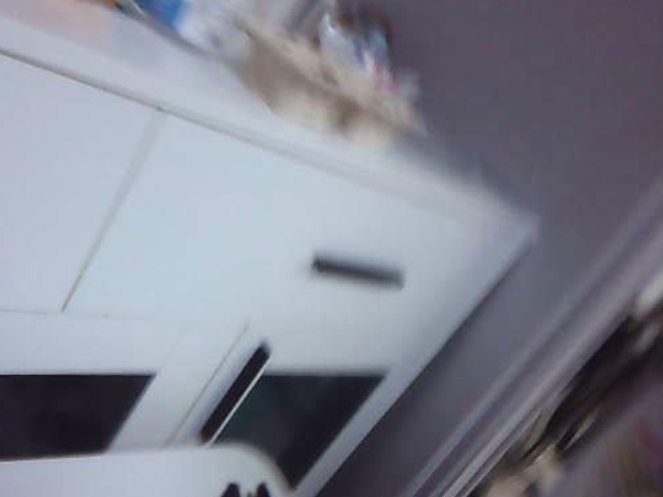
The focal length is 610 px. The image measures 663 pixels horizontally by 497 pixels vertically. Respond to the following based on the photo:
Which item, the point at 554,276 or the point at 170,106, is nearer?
the point at 170,106

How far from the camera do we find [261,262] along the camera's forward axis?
1.900ft

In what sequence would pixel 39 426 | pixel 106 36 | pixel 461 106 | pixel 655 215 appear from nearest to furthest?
pixel 106 36
pixel 39 426
pixel 655 215
pixel 461 106

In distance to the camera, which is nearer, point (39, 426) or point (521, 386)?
point (39, 426)

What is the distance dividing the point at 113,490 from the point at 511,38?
757 mm

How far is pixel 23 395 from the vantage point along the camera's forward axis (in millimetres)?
518

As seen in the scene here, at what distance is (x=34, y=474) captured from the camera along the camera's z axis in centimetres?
48.5

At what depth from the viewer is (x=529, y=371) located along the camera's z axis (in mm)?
831

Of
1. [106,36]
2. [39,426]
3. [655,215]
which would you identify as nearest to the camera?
[106,36]

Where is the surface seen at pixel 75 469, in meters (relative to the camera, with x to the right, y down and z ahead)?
(-0.218, 0.189, 0.512)

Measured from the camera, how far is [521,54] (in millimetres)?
863

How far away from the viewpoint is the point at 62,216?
1.400 ft

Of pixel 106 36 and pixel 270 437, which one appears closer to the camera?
pixel 106 36

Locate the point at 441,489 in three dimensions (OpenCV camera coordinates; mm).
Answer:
(165, 363, 921)

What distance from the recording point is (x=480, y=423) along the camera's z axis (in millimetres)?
878

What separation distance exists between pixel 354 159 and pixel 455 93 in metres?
0.426

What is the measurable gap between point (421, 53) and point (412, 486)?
0.674 meters

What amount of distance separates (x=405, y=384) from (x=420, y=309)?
18.5 cm

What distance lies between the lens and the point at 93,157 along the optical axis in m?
0.411

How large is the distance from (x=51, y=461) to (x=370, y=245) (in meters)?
0.368

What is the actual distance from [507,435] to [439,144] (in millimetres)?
425

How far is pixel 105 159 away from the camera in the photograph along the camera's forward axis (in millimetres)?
417

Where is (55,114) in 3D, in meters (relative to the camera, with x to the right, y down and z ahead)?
(-0.172, -0.084, 0.378)
